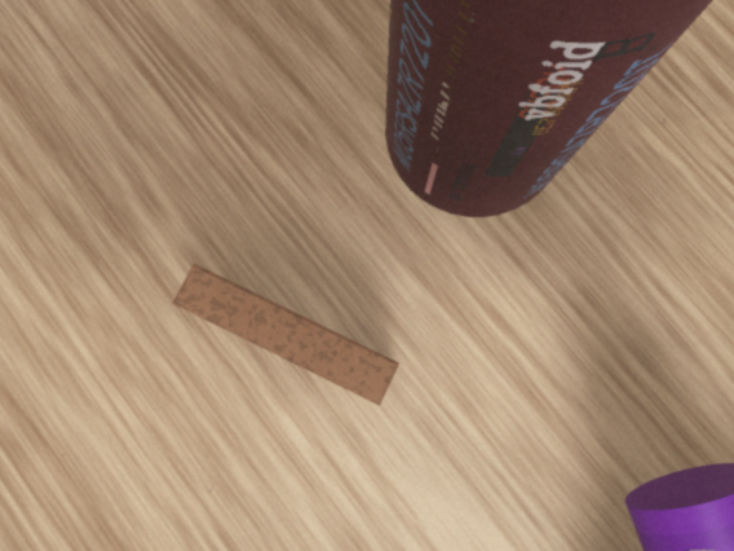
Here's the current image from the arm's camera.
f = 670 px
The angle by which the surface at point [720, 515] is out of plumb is 82°.
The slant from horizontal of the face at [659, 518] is 55°.
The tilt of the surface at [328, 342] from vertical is 89°.
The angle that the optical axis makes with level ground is 82°.
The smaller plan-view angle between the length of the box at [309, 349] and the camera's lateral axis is 26°.
